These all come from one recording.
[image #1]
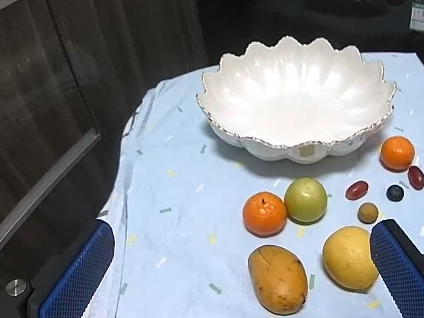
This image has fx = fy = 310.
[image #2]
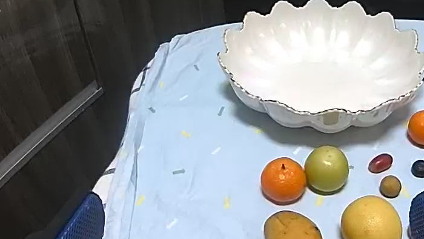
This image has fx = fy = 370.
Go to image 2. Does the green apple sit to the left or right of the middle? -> right
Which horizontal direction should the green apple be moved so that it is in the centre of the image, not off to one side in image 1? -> left
